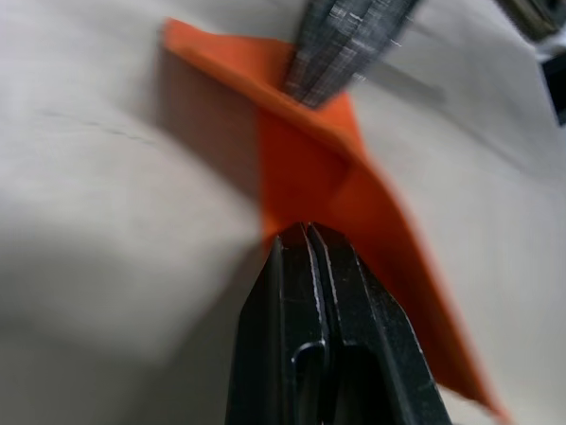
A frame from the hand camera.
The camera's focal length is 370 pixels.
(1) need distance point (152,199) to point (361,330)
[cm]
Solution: ~5.7 cm
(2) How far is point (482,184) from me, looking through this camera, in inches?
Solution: Depth: 5.8 in.
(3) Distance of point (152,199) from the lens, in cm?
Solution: It's roughly 8.9 cm from the lens.
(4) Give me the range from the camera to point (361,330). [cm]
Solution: Point (361,330) sits about 6.1 cm away.
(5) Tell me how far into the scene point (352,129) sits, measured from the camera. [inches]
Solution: The depth is 5.1 in.
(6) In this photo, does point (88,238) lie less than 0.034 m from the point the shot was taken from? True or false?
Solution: false
